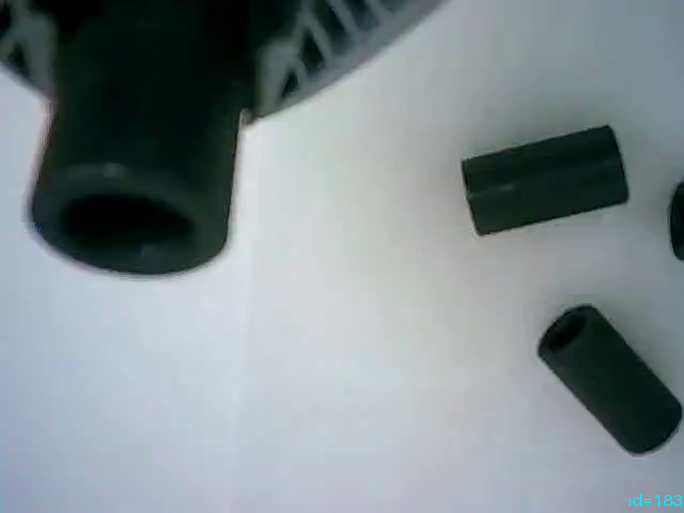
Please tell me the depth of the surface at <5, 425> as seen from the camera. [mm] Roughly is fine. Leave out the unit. 221
